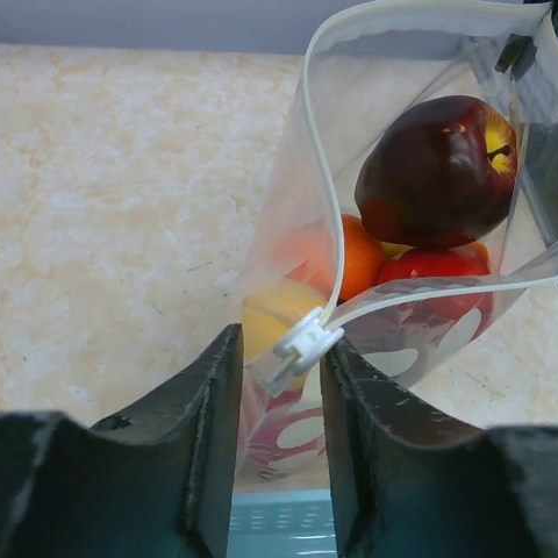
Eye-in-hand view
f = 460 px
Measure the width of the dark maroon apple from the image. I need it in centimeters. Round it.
7
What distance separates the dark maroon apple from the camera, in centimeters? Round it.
20
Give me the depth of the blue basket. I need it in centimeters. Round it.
26
